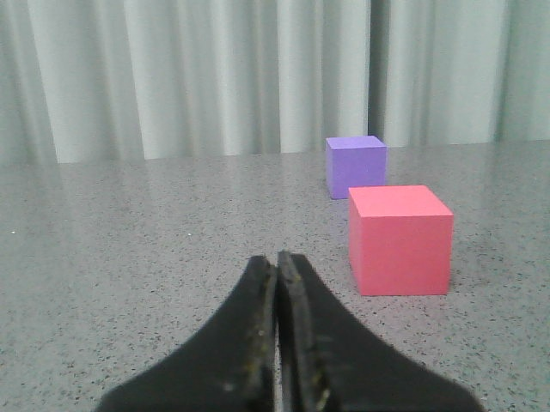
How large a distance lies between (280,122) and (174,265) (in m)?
0.404

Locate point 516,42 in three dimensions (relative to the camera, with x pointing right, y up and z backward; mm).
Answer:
(394, 237, -697)

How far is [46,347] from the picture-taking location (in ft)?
0.859

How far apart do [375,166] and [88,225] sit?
1.041 feet

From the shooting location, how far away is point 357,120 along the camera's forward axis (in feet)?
2.285

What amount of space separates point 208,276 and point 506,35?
24.42 inches

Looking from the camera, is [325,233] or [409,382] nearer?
[409,382]

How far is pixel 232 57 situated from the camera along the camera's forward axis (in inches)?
26.22

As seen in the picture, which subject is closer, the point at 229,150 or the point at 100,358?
the point at 100,358

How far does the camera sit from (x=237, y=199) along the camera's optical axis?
0.498 m

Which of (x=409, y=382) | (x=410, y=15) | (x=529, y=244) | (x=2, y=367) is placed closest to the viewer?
(x=409, y=382)

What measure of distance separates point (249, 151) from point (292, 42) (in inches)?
7.55

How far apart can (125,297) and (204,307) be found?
0.064 metres

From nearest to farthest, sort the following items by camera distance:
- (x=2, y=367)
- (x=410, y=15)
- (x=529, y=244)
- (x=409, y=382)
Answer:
(x=409, y=382) → (x=2, y=367) → (x=529, y=244) → (x=410, y=15)

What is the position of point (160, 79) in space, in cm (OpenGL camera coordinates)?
(-18.7, 17.5, -68.7)

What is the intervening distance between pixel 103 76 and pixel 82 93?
0.044 metres

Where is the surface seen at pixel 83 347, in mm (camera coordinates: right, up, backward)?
(-117, -98, -260)

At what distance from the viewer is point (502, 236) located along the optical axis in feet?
1.235

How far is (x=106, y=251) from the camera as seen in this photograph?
386mm

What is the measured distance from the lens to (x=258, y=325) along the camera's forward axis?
8.1cm

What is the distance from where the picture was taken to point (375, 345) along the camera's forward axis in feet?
0.244

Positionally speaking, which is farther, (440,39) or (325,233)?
(440,39)

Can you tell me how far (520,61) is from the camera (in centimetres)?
70.3
